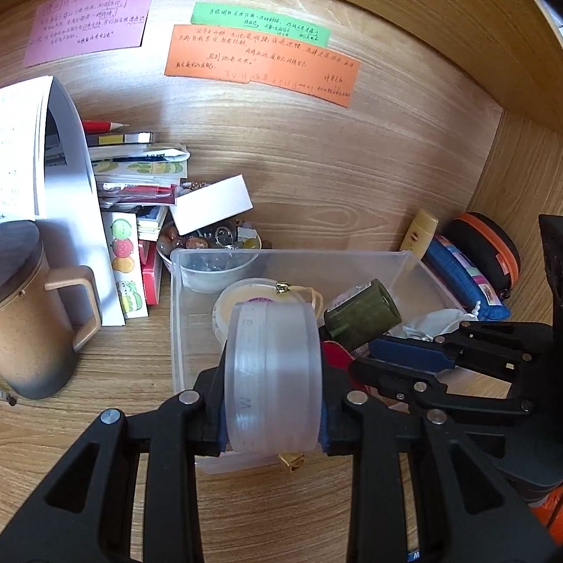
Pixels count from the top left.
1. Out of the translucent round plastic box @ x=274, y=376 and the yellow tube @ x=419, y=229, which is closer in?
the translucent round plastic box
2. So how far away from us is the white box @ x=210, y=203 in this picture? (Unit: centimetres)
approximately 22.3 cm
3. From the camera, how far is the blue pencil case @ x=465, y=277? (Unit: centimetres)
approximately 31.2 cm
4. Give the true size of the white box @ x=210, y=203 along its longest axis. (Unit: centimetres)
approximately 7.0 cm
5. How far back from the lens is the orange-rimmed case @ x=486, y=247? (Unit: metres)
approximately 0.313 m
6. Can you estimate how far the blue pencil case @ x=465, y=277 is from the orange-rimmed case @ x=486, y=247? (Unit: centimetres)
approximately 7.1 cm
